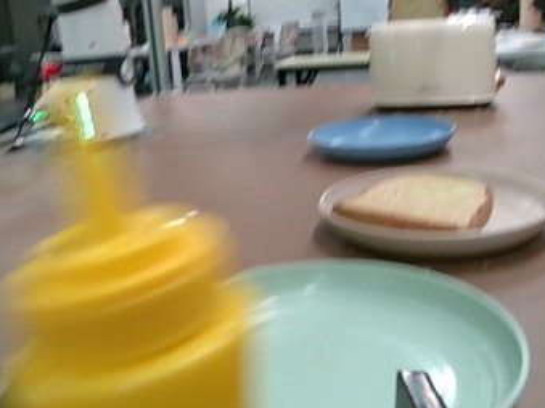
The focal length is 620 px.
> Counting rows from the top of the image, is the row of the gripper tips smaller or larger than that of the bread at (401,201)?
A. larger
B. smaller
A.
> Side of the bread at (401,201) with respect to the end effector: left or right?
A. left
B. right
B.
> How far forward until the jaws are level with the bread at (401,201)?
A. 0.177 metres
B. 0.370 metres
B.
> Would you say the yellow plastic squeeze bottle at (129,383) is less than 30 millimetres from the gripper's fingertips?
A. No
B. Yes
A.
